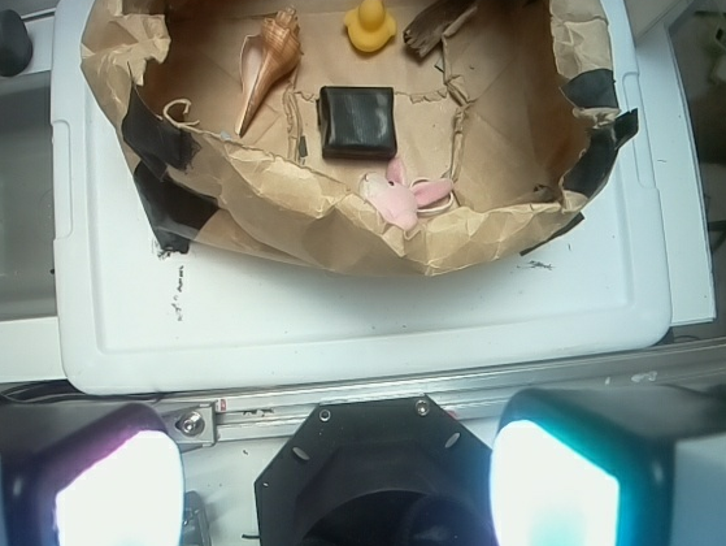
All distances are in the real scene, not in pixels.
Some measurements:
| the spot at pixel column 329, row 289 / the spot at pixel column 494, row 92 distance | 17.6 centimeters |
| the spot at pixel column 247, row 285 distance from viewpoint | 28.4 centimeters |
| depth to the spot at pixel column 644, row 43 | 31.2 centimeters |
| measured depth of the spot at pixel column 540, row 154 | 29.3 centimeters |
